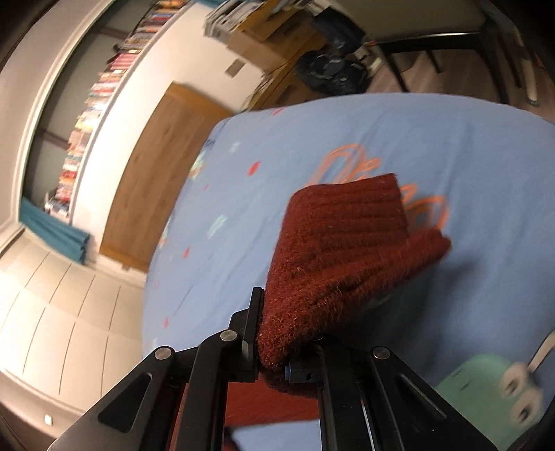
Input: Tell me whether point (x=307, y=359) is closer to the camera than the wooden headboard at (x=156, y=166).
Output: Yes
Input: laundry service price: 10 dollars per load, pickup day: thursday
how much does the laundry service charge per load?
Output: 10 dollars
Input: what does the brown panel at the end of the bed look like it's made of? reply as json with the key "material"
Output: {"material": "wood"}
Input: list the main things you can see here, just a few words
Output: bed, knit garment, gripper, chair, shelves, bag
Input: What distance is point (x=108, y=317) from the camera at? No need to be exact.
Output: 51 inches
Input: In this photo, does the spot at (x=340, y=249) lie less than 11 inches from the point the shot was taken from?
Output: Yes
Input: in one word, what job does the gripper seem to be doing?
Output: laundry
